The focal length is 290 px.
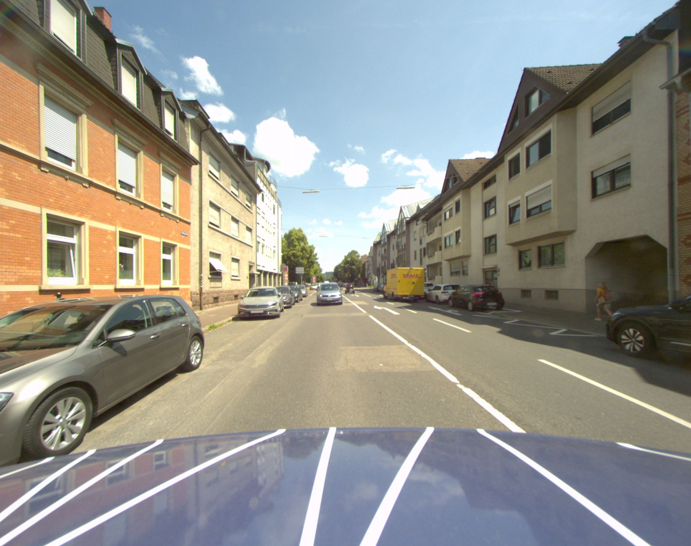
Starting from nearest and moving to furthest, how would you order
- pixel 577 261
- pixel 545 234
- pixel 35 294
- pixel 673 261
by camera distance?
pixel 35 294, pixel 673 261, pixel 577 261, pixel 545 234

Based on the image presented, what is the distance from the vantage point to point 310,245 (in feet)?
228

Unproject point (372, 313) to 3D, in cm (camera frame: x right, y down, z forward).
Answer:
(144, 231, 1615)

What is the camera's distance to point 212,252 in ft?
55.2

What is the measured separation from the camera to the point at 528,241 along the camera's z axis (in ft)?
53.7

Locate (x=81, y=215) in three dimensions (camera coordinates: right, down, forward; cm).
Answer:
(-782, -170, 825)

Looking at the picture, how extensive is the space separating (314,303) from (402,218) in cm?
2958

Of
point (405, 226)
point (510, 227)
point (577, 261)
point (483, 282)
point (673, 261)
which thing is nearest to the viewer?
point (673, 261)

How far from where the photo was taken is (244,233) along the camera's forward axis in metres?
23.1

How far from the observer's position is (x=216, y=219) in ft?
59.1

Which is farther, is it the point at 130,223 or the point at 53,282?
the point at 130,223

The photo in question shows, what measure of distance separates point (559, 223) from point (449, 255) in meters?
14.3

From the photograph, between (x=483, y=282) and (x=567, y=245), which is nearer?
(x=567, y=245)

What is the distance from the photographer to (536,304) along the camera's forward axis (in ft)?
54.5

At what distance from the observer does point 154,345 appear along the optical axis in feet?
12.9

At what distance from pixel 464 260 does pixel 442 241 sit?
27.7 ft

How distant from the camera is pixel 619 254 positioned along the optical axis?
1332 cm

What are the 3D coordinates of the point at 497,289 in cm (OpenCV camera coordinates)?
(1064, 120, 2073)

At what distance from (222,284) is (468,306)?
1499 cm

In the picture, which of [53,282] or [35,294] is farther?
[53,282]

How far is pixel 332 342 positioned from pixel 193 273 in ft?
32.1

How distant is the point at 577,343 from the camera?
9056mm

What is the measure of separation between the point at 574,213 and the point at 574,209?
0.69 feet
